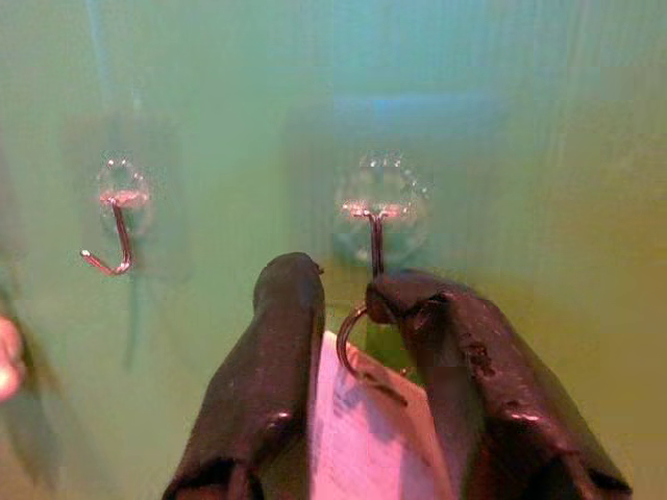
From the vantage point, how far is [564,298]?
0.323ft

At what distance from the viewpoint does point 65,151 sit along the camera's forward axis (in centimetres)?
15.5

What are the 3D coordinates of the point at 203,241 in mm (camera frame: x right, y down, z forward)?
(-44, -2, 141)

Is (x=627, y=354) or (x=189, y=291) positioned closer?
(x=627, y=354)

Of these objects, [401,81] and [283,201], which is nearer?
[401,81]

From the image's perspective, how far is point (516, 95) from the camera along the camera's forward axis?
0.092 metres

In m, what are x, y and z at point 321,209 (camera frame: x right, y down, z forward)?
(-0.004, -0.010, 0.120)

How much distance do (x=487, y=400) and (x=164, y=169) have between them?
0.121m

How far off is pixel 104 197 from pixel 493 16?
139 millimetres

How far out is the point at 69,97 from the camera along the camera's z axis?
0.147 metres

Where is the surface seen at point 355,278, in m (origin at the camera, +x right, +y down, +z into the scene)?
(0.006, 0.009, 0.119)

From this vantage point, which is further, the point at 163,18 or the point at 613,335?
the point at 163,18

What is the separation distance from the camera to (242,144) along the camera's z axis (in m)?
0.124

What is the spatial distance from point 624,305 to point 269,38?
0.358 feet

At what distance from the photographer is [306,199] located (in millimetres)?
121

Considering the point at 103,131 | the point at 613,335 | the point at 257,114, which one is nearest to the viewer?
the point at 613,335

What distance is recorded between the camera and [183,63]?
0.124 metres

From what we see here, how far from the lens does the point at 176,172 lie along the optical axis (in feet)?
0.451

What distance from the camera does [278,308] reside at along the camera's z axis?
0.247ft

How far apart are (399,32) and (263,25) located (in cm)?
3.8

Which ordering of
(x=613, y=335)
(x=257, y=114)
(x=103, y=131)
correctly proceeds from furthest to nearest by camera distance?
(x=103, y=131) > (x=257, y=114) > (x=613, y=335)

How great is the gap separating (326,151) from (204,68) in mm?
45

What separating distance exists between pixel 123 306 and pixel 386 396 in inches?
4.50
